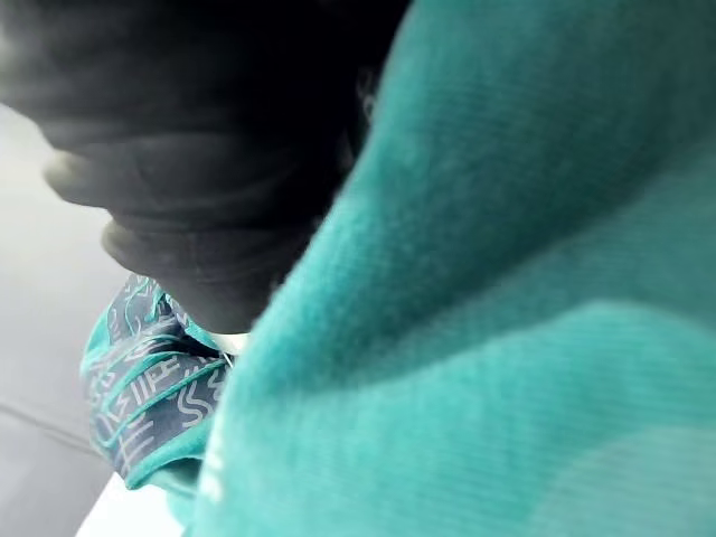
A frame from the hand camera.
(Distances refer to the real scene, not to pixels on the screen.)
Compute the norm of the vector from the spot at column 316, row 348 to the spot at column 385, row 275.
1.3 cm
Calculate the distance from the spot at column 684, row 491 to the spot at column 109, row 148.
A) 10.7 cm B) 21.2 cm
A
which is deeper the spot at column 486, row 318 or the spot at column 109, row 148
A) the spot at column 486, row 318 B) the spot at column 109, row 148
B
Depth estimate for the spot at column 678, row 125, please.
A) 7.8 cm B) 3.8 cm C) 1.9 cm D) 15.9 cm
B
Give me the depth of the spot at column 385, row 275.
A) 8.9 cm B) 4.2 cm C) 2.0 cm
B
